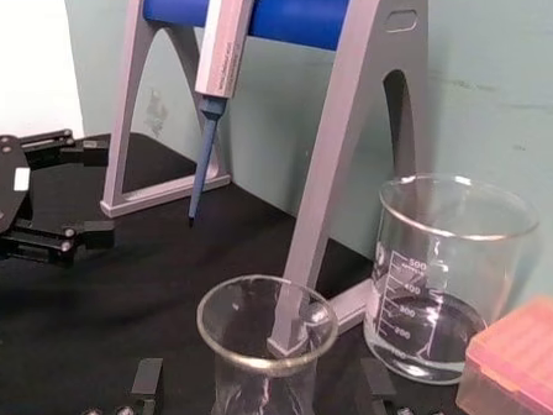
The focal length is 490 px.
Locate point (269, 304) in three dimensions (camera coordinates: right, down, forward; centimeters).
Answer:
(-0.3, 3.6, 17.9)

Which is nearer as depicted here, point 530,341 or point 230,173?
point 530,341

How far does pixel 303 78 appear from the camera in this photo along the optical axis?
48.2 cm

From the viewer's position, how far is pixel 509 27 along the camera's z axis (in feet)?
1.070

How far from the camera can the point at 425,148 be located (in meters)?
0.360

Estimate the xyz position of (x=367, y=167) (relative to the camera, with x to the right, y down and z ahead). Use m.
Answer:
(0.082, -0.036, 0.450)

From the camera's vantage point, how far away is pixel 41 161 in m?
0.329

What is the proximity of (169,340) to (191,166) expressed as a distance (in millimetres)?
354

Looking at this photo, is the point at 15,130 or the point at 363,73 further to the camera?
the point at 15,130

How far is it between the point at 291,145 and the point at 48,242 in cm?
30.0

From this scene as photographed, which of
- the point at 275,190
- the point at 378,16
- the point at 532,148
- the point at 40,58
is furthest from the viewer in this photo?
the point at 40,58

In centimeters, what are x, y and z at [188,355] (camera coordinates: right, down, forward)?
(-6.3, 10.5, 34.1)

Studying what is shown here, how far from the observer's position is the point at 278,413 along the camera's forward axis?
0.151 metres

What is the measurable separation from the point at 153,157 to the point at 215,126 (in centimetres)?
34.8

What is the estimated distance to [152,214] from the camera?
1.748 feet

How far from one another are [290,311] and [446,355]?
0.183 meters

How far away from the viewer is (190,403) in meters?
0.303

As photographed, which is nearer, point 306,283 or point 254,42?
point 306,283

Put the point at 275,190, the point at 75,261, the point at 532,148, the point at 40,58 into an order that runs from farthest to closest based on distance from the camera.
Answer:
the point at 40,58
the point at 275,190
the point at 75,261
the point at 532,148

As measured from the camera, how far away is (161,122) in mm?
743

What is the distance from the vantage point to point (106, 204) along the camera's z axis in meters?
0.523

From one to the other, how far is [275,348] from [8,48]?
926 mm

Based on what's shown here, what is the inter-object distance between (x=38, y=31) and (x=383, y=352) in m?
0.891
